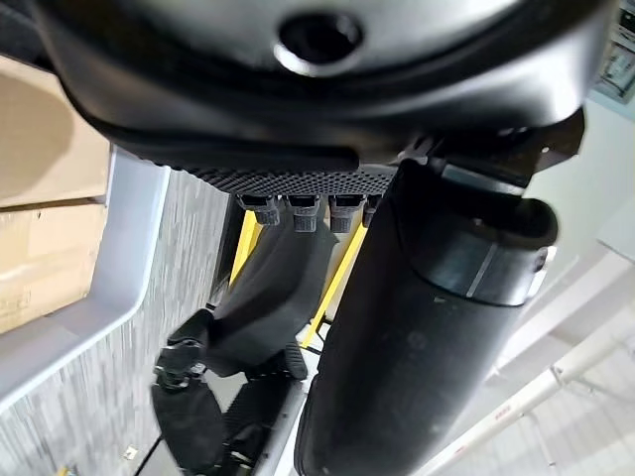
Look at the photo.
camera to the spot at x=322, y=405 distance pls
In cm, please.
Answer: 8.5 cm
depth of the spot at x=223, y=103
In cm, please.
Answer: 4.5 cm
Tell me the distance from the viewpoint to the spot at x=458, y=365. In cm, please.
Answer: 6.3 cm
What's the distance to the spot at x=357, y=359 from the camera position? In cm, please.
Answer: 7.0 cm
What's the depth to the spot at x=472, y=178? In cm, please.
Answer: 5.4 cm
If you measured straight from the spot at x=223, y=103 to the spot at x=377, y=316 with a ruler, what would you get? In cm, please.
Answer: 4.9 cm
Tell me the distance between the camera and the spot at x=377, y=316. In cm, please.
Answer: 6.4 cm
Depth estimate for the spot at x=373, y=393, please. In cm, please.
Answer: 6.8 cm
